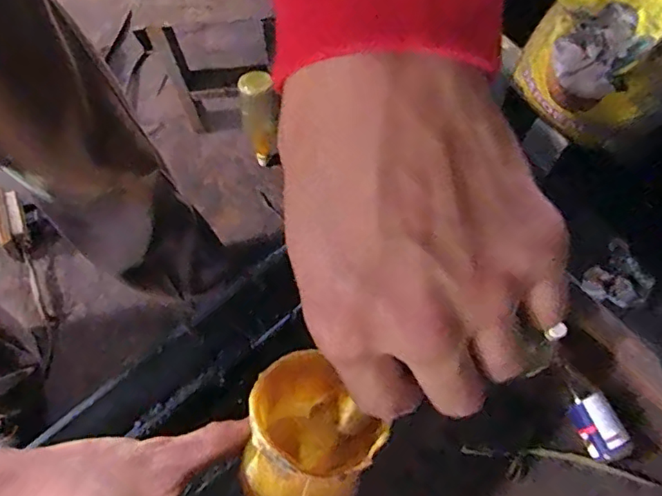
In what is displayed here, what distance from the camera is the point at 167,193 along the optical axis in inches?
28.51

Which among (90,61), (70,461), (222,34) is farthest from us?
(222,34)

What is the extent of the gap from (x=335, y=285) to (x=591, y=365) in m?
0.88

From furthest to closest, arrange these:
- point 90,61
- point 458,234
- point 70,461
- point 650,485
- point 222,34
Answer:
point 222,34 → point 650,485 → point 90,61 → point 70,461 → point 458,234

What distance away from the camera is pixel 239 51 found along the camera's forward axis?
118.3 centimetres

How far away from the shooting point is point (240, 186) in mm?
1058

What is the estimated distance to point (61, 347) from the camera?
94.3cm

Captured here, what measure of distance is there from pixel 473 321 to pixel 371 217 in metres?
0.04

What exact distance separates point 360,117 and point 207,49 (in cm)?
115.1

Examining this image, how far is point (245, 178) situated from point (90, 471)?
875 mm

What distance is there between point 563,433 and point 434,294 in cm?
83.7

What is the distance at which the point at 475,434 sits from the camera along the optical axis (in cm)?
90.1

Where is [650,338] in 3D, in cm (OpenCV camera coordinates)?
(41.8, 11.9, 70.6)

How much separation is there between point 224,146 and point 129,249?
1.522 ft

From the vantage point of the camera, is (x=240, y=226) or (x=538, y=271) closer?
(x=538, y=271)

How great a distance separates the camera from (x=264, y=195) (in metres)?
1.05

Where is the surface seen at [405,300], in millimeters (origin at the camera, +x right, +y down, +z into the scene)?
(20, 14, 146)

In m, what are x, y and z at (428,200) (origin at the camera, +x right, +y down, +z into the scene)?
(0.026, -0.012, 0.142)

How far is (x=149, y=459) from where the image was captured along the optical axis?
0.793 feet

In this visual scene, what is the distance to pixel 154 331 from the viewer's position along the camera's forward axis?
36.93 inches

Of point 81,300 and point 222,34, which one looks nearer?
point 81,300

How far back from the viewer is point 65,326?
959mm
